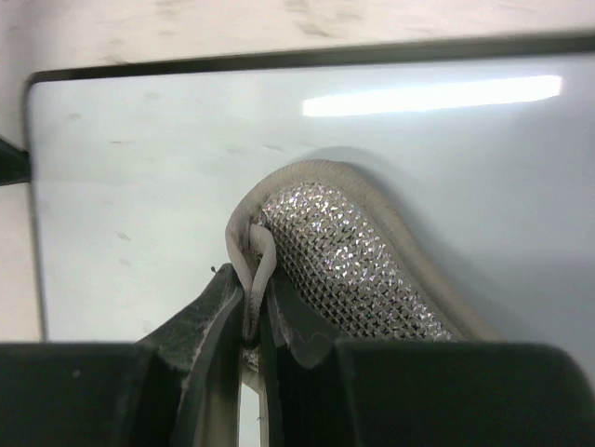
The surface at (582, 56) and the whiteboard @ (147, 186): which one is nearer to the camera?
the surface at (582, 56)

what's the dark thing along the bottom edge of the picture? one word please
gripper

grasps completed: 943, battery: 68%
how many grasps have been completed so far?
943 grasps have been completed.

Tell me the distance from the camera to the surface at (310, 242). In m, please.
about 0.125 m

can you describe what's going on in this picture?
a dark gripper is pinching the edge of a grey mesh cloth with a plain fabric border. behind it is a smooth, shiny white panel with a dark edge, lying on a pale mottled surface. a bright streak of light reflects off the panel.

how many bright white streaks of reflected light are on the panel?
there's one bright streak.

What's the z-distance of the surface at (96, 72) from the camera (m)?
about 0.194 m

